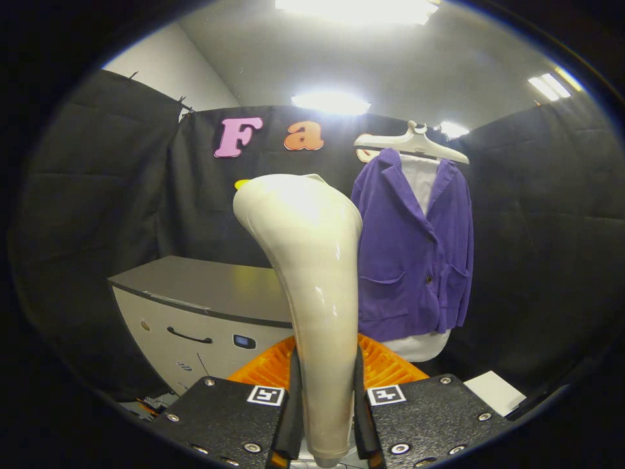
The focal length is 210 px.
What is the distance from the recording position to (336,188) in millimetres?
1120

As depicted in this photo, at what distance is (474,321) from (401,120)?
4.715ft

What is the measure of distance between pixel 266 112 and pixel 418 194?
1128 millimetres

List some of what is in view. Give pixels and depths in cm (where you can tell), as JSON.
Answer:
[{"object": "garment steamer", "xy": [312, 273], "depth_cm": 11.4}, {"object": "purple jacket", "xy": [418, 253], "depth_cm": 50.6}, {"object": "white hanger", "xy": [412, 142]}]

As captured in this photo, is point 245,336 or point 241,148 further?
point 241,148

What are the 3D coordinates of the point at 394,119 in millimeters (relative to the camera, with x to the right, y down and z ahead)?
(518, -877, 1137)

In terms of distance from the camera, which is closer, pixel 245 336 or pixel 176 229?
pixel 245 336

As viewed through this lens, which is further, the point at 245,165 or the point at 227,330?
the point at 245,165

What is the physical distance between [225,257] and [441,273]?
3.232ft

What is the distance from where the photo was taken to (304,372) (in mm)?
99

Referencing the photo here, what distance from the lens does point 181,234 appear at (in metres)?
1.012

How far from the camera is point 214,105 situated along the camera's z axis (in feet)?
5.696

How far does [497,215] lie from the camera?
28.04 inches

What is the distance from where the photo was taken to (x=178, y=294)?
1.303 ft

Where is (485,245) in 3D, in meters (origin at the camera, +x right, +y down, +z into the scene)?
(0.832, 0.053, 0.783)

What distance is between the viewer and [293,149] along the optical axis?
1.134 m

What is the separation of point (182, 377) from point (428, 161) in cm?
104.6

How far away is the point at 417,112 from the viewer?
2239 millimetres
